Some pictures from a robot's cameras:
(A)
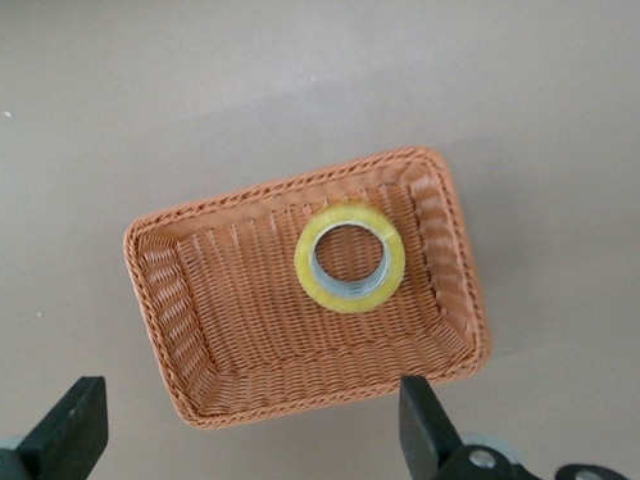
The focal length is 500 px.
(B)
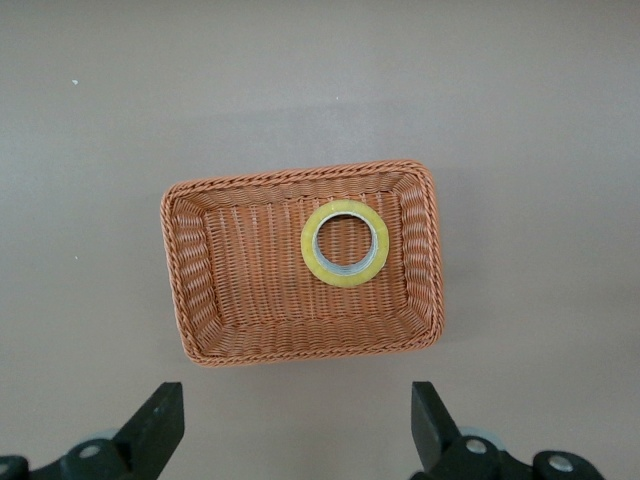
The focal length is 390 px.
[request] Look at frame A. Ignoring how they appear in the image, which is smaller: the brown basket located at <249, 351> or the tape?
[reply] tape
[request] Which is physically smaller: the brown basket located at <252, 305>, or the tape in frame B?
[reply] tape
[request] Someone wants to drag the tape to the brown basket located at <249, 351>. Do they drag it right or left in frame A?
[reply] left
